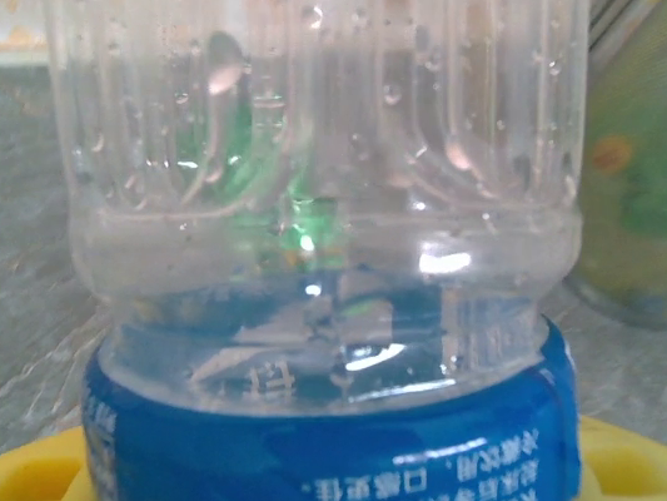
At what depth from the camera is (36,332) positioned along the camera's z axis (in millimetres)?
298

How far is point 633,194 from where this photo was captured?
14.03 inches

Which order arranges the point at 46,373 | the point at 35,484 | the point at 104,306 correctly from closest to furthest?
the point at 35,484, the point at 46,373, the point at 104,306

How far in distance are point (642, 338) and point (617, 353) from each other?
0.036 meters

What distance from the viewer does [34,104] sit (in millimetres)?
380

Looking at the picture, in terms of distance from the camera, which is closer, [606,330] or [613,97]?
[613,97]

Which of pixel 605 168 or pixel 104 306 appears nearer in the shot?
pixel 104 306

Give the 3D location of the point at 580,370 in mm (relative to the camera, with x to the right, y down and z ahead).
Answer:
(197, 96, 391)

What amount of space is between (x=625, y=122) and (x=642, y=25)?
0.074 meters

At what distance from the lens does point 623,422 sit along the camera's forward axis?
377 mm

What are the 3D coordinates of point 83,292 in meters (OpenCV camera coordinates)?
(-0.162, 0.027, 0.318)

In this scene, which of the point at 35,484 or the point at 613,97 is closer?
the point at 35,484

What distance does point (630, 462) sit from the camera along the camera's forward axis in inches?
2.73

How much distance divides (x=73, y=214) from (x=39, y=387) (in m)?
0.116

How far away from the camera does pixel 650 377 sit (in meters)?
0.406

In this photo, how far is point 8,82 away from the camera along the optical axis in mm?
384

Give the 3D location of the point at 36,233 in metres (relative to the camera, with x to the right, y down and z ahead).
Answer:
(-0.199, -0.011, 0.328)

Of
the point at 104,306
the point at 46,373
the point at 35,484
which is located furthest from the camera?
the point at 104,306

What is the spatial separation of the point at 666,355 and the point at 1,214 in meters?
0.534

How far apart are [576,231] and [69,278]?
0.383 m

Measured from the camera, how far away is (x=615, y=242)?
380 millimetres

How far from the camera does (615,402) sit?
15.12 inches

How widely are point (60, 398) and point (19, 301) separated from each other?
6.9cm
